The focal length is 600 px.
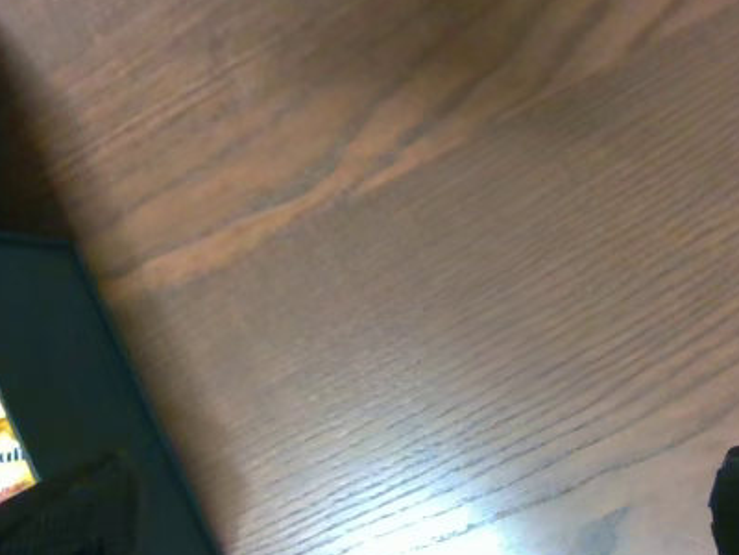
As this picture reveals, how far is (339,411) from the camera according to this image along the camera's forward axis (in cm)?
28.6

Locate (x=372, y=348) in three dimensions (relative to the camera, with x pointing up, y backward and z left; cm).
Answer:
(-3.3, -28.3, -0.2)

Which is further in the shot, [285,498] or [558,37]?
[285,498]

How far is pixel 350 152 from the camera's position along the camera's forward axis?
28.6cm

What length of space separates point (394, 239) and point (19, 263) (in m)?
0.16

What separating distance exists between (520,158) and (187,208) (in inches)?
6.38

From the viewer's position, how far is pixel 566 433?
26.6 centimetres

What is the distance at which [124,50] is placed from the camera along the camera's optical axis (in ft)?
1.01

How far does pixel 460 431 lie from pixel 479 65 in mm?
170

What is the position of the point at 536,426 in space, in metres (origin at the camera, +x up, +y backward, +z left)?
(-0.068, -0.268, -0.077)

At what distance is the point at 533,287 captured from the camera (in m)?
0.27

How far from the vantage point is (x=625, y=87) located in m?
0.26

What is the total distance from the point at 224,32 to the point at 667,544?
0.32 metres

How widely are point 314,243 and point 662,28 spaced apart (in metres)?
0.19

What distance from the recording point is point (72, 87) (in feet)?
1.03

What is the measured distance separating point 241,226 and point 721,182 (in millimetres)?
223

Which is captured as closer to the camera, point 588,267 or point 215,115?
point 588,267

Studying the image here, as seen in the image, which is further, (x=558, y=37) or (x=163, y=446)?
(x=163, y=446)

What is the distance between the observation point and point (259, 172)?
11.60 inches

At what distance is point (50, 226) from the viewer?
0.32 meters

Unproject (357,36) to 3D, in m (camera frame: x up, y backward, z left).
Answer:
(0.115, -0.286, 0.005)
